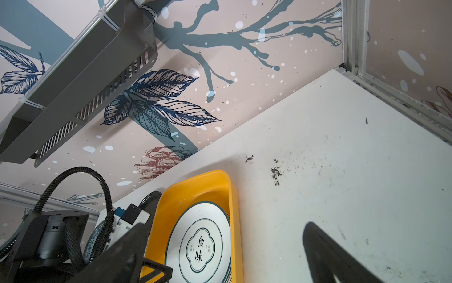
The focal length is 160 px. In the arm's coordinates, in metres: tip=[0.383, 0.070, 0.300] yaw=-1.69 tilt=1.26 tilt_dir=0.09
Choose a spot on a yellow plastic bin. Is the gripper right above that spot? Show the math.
Yellow plastic bin: pixel (211, 188)
Spot straight below the gripper: (312, 273)
Gap right in the picture ≈ -0.212 m
Gap up in the picture ≈ 0.190 m
Picture right, in the arm's axes = (cos(yaw), sin(yaw)) = (cos(-1.69), sin(-1.69)) = (-0.119, -0.993)
Picture up, in the arm's axes = (-sin(yaw), cos(yaw)) = (0.993, -0.119)
Move = gap right × picture right + gap up × picture up = -0.212 × (-0.119, -0.993) + 0.190 × (0.993, -0.119) = (0.214, 0.188) m
New position = tip + move = (0.383, 0.070) + (0.214, 0.188) = (0.597, 0.258) m
Length of the move = √(0.214² + 0.188²) = 0.285 m
Lined up (within 0.02 m)? 0.285 ≥ 0.02, so no
